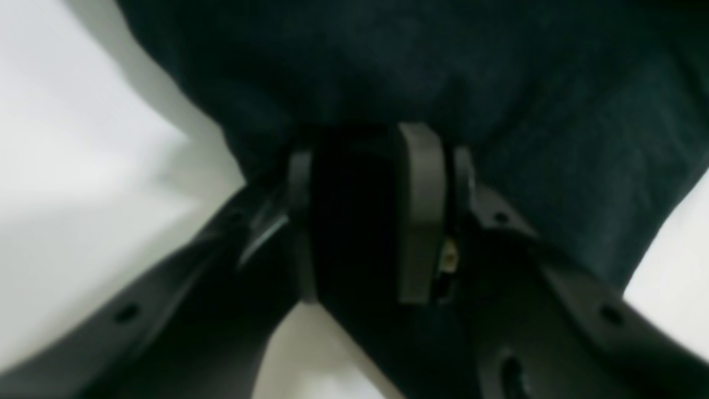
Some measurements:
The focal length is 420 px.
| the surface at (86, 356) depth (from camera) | 55 millimeters. |
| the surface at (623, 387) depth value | 50 millimeters. |
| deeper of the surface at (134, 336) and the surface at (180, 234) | The surface at (180, 234). |
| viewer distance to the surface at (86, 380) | 52 millimeters. |
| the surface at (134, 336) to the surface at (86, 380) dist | 7 millimeters. |
